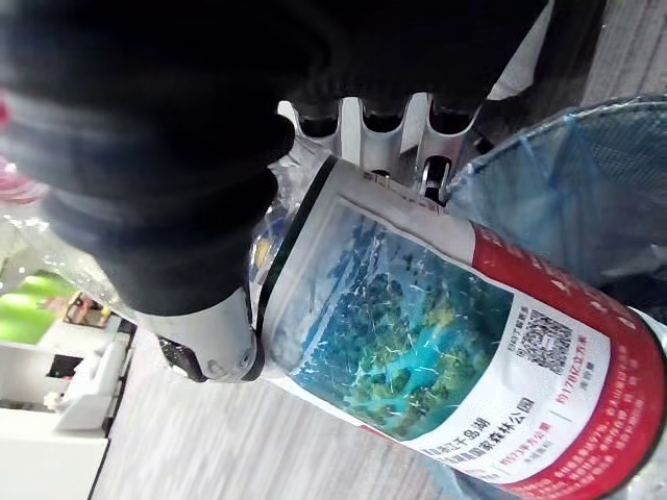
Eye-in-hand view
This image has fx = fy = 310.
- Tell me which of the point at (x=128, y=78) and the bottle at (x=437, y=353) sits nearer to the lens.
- The point at (x=128, y=78), by the look of it.
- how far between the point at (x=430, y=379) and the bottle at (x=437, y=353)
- About 0.8 cm apart.
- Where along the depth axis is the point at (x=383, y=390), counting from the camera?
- The camera is 9.3 cm from the point at (x=383, y=390).
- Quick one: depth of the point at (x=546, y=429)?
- About 8.5 cm.
